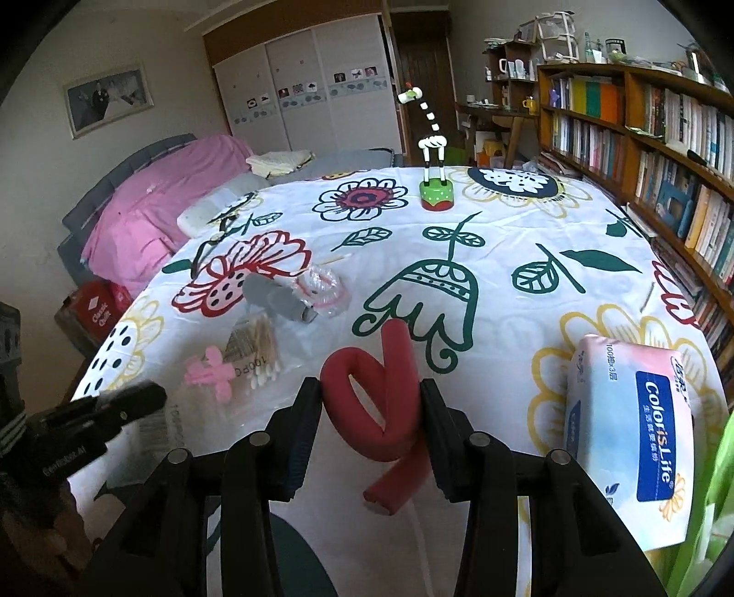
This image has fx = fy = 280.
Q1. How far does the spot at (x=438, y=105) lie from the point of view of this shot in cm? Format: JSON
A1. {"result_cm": 381.7}

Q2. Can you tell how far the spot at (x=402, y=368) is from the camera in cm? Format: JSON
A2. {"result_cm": 11.9}

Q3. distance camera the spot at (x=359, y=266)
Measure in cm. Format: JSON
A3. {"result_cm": 28.1}

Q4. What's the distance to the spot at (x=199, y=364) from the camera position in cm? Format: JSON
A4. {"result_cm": 22.9}

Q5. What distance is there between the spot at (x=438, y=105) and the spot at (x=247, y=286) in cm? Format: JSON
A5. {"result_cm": 517.1}

